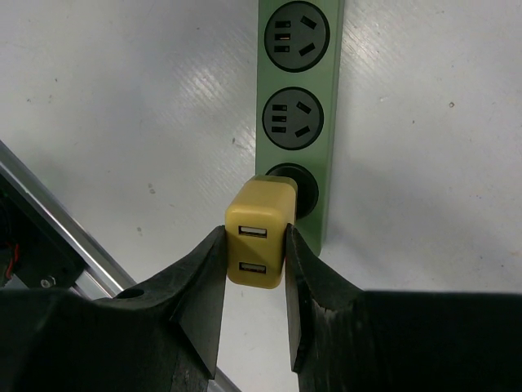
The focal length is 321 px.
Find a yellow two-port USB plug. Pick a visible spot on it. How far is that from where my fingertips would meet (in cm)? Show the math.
Where the fingertips would meet: pixel (255, 234), depth ≈ 14.9 cm
Yellow two-port USB plug: pixel (259, 241), depth ≈ 13.3 cm
Forward = object depth − fingertip depth = 13.3 − 14.9 = -1.6 cm
Right of the fingertips ≈ 0.2 cm
Down from the fingertips ≈ 0.1 cm
Straight-line distance = √(forward² + right² + down²) = √((-1.6)² + 0.2² + 0.1²) = 1.6 cm
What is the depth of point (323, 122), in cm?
18.4
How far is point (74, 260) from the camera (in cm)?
29.6
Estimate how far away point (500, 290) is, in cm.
21.1
